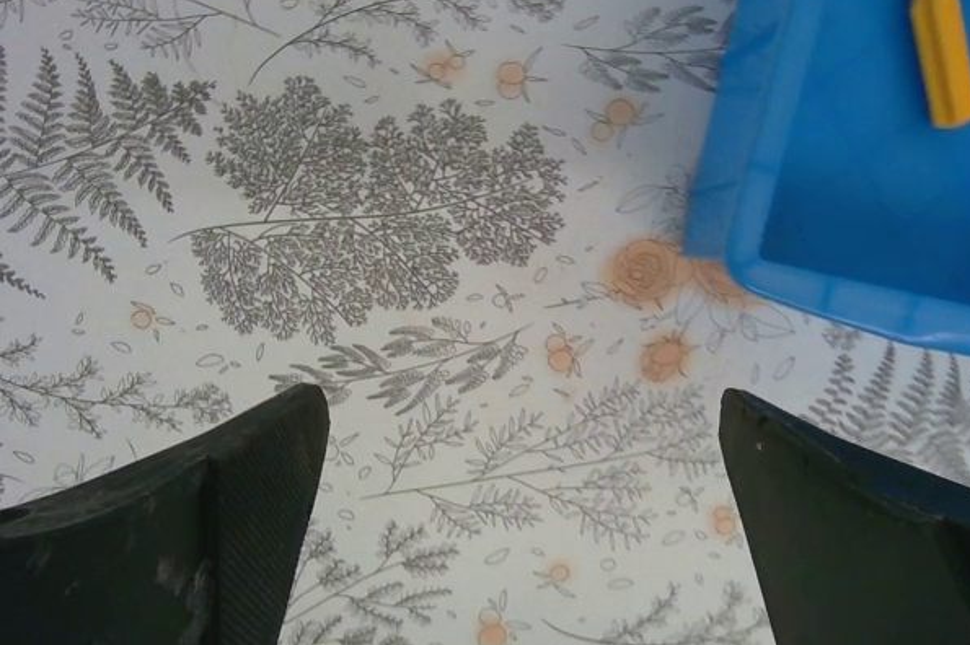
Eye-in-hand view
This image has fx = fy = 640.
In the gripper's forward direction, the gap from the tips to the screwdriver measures 175 millimetres.
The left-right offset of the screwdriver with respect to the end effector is 163 millimetres right.
